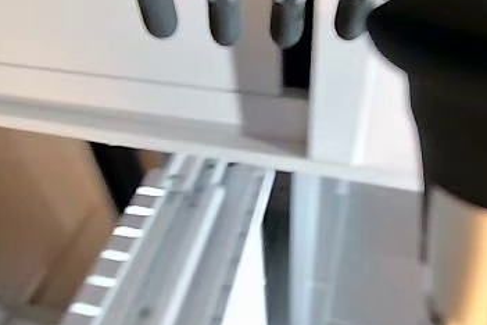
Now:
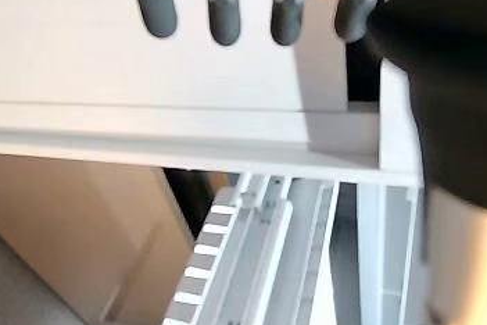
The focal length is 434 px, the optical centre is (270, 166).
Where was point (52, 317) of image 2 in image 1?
out of view
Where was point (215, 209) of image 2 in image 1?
[142, 190]
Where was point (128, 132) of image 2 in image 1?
[50, 100]
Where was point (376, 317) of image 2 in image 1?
[305, 309]
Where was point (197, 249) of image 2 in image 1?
[118, 231]
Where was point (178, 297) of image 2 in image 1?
[90, 280]
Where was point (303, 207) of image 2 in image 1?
[233, 193]
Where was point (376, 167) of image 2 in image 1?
[304, 155]
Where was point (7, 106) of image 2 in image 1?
out of view
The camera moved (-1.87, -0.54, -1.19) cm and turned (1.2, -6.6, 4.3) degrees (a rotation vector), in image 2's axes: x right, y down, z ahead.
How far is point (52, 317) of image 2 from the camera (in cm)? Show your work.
In image 1: out of view, so can't triangulate
Depth by eye ≈ 118.9 cm
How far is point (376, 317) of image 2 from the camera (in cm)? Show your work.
In image 1: (305, 309)
Lens distortion: small
With the camera's turn undone = (305, 309) rotated by (-1.2, 6.6, -4.3) degrees = (368, 317)
Shift in x = 368 − 376 = -8 px, too small to triangulate
Depth by eye ≈ 82.2 cm
